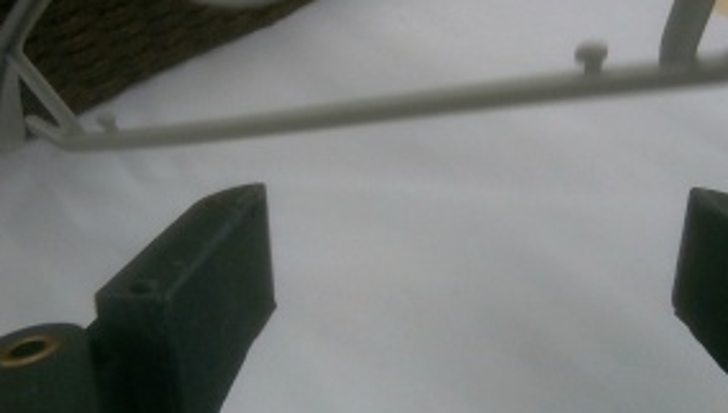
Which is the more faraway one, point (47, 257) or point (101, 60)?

Point (101, 60)

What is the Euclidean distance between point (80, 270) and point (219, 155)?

98 mm

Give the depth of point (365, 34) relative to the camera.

412 mm

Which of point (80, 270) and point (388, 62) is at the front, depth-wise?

Point (80, 270)

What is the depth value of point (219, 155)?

352 mm

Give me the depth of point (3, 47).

338 mm

